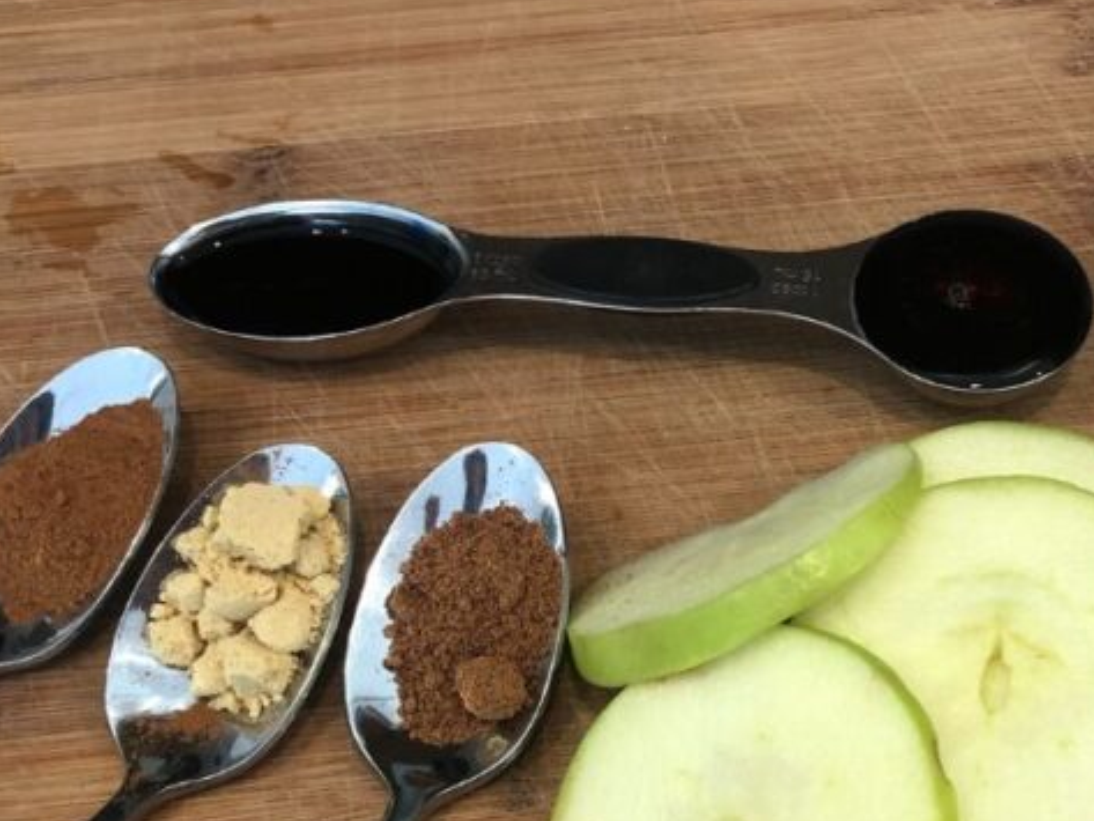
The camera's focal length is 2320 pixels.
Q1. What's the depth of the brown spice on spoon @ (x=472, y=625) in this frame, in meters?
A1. Roughly 0.371 m.

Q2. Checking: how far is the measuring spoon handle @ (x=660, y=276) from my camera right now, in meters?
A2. Roughly 0.406 m.

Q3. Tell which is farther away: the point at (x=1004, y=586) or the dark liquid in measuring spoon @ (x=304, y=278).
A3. The dark liquid in measuring spoon @ (x=304, y=278).

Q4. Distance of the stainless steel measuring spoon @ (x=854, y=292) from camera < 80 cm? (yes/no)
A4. Yes.

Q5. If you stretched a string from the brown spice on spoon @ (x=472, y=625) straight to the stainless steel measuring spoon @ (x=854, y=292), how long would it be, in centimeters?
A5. Roughly 9.1 cm.

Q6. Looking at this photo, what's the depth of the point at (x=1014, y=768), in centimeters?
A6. Roughly 34.1 cm.

